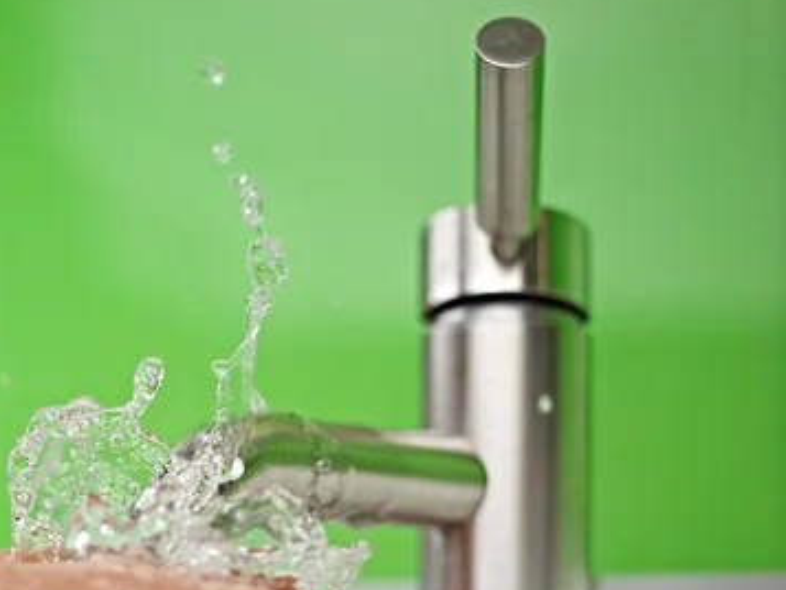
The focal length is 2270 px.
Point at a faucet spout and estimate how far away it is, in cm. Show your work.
Pixel: (359, 472)
Edge pixels: (234, 448), (483, 492)
Apparent span = sqrt((483 - 234)^2 + (492 - 448)^2) = 253 px
Real span ≈ 6.6 cm
Distance = focal length * real span / apparent span = 2270 * 6.6 / 253 = 59.2 cm
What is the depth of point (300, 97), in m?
0.840
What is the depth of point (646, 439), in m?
0.762
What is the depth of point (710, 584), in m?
0.729
